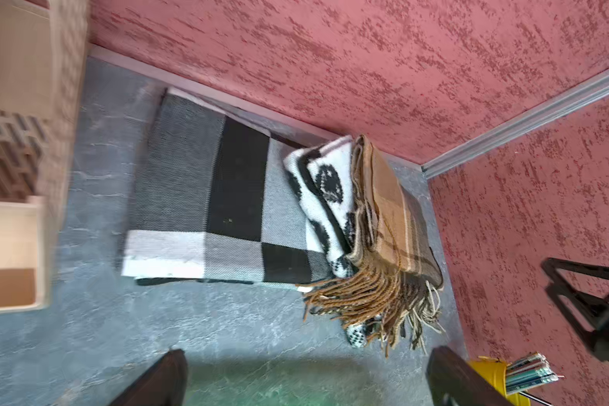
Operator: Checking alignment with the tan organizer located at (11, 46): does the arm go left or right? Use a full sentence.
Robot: To bring the tool in line with the tan organizer located at (11, 46), nudge it left.
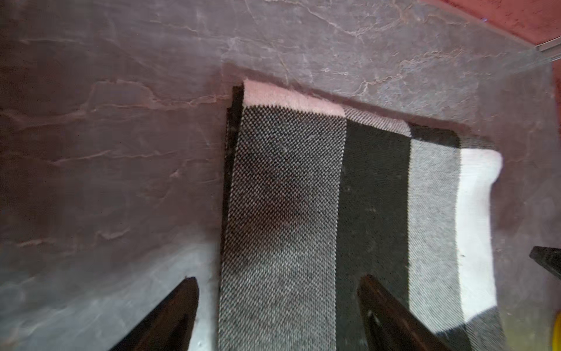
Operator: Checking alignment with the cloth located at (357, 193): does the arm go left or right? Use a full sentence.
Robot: To bring the tool in line with the cloth located at (357, 193), nudge it right.
